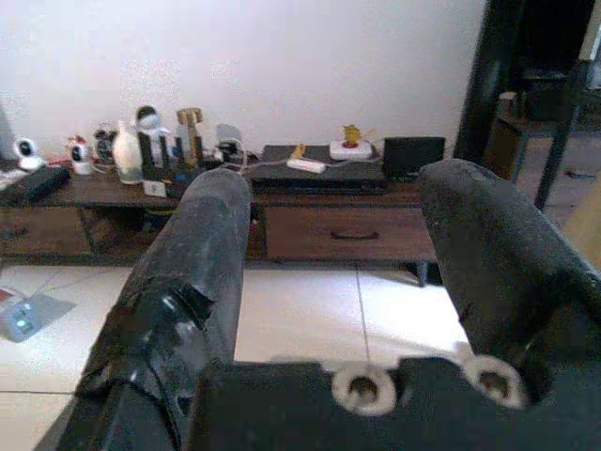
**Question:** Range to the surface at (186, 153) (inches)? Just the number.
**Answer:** 55.3

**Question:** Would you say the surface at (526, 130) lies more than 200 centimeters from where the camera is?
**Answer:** no

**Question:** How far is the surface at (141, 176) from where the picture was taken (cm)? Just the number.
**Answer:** 124.8

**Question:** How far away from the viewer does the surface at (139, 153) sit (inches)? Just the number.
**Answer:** 47.4

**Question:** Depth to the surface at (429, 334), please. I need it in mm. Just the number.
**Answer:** 1120

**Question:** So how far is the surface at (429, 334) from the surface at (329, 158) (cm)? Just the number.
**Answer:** 64.2

